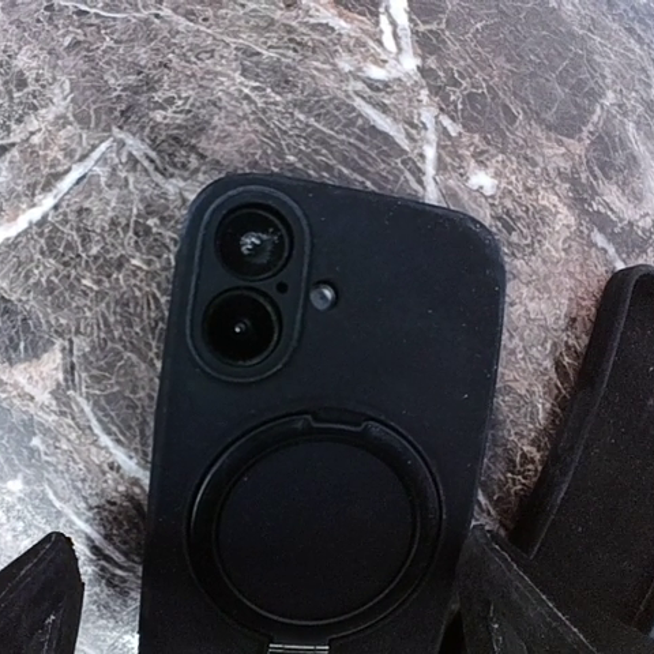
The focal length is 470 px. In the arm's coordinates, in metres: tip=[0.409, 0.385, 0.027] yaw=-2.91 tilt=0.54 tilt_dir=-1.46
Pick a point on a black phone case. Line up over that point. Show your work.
Black phone case: at (616, 514)
Where the gripper would land: (270, 565)
Offset right in the picture ≈ 0.101 m
Offset up in the picture ≈ -0.001 m
Picture right, in the arm's axes = (cos(yaw), sin(yaw)) = (cos(-2.91), sin(-2.91)) = (-0.973, -0.230)
Picture up, in the arm's axes = (-sin(yaw), cos(yaw)) = (0.230, -0.973)
Move = offset right · picture right + offset up · picture up = 0.101 · (-0.973, -0.230) + (-0.001) · (0.230, -0.973) = (-0.099, -0.022) m
Goal = tip + move = (0.409, 0.385) + (-0.099, -0.022) = (0.310, 0.363) m
Length of the move = √((-0.099)² + (-0.022)²) = 0.101 m
Already lined up (within 0.02 m)? 0.101 ≥ 0.02, so no
